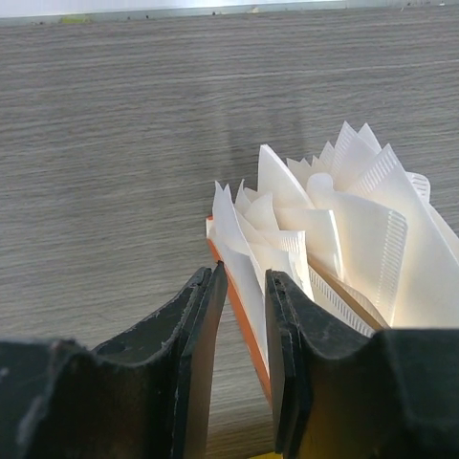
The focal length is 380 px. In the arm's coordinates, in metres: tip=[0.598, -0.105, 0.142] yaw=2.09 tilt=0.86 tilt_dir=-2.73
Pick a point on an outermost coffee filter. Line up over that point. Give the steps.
Outermost coffee filter: pixel (236, 252)
Going straight down, the gripper lands at: (237, 270)
Offset right in the picture: about 0.000 m
Offset up in the picture: about 0.008 m
Picture right, in the arm's axes = (cos(yaw), sin(yaw)) = (cos(2.09), sin(2.09)) = (-0.496, 0.868)
Picture up, in the arm's axes = (-sin(yaw), cos(yaw)) = (-0.868, -0.496)
Move = offset right * picture right + offset up * picture up = 0.000 * (-0.496, 0.868) + 0.008 * (-0.868, -0.496) = (-0.007, -0.004) m
Target = tip + move = (0.598, -0.105) + (-0.007, -0.004) = (0.591, -0.109) m
Distance to move = sqrt((-0.007)^2 + (-0.004)^2) = 0.008 m
Already lined up (within 0.02 m)? 0.008 < 0.02, so yes
